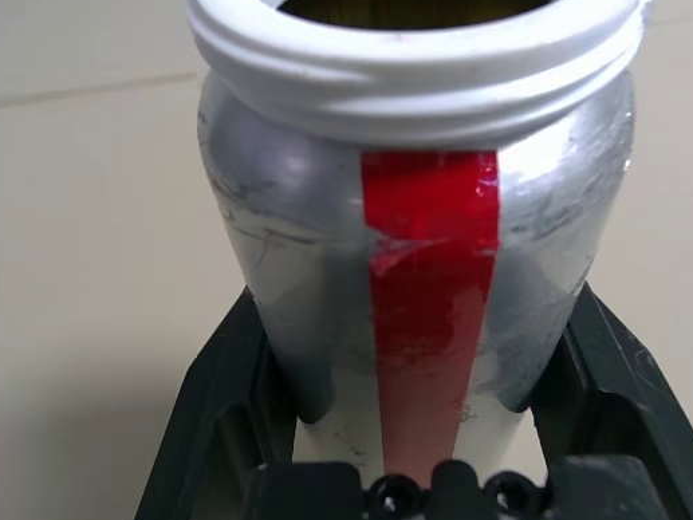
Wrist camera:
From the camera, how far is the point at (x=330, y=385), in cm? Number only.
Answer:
7.9
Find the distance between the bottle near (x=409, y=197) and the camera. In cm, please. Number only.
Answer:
5.2
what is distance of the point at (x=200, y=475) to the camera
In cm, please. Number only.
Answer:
7.0
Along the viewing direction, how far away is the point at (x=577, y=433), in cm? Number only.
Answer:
7.9
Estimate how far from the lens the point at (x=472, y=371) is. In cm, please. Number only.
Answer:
7.2
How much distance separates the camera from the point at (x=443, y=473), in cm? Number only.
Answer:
6.3
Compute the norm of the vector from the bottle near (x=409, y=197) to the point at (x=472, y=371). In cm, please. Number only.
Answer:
3.1
